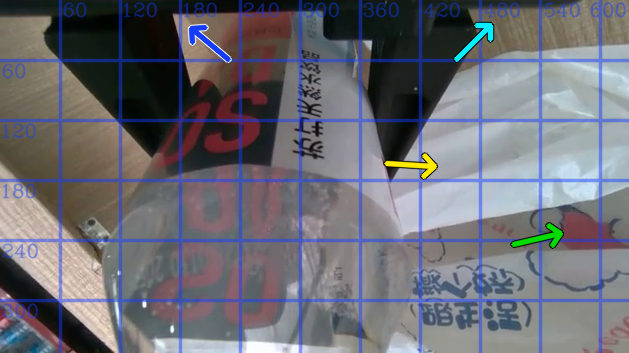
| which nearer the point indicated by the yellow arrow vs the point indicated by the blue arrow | The point indicated by the yellow arrow. |
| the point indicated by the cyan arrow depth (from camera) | 199mm. |
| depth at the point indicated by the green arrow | 233mm. |
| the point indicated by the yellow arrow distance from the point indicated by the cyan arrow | 100mm. |
